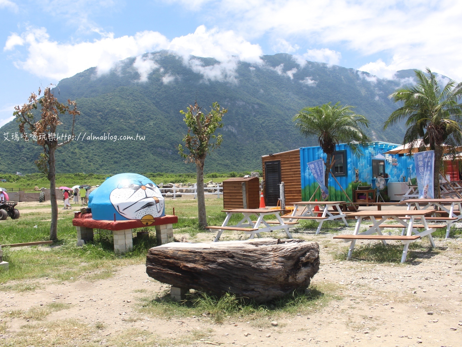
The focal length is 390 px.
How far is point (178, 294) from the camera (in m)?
4.988
